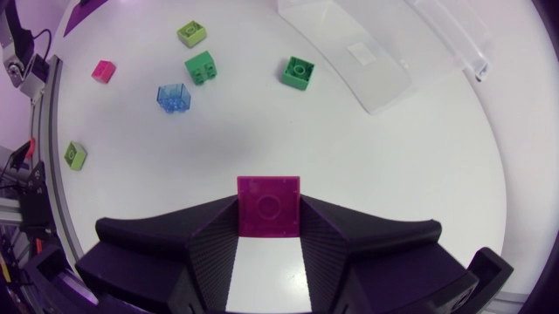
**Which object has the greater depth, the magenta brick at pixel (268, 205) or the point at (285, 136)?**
the point at (285, 136)

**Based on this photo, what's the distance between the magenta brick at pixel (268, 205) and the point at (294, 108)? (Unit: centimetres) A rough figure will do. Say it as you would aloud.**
sixteen centimetres

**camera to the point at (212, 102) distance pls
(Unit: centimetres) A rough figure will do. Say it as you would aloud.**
twenty-three centimetres

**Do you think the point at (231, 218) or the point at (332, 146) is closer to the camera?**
the point at (231, 218)

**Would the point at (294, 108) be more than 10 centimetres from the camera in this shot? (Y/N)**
Y

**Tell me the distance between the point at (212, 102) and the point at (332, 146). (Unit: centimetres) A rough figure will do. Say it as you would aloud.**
fifteen centimetres

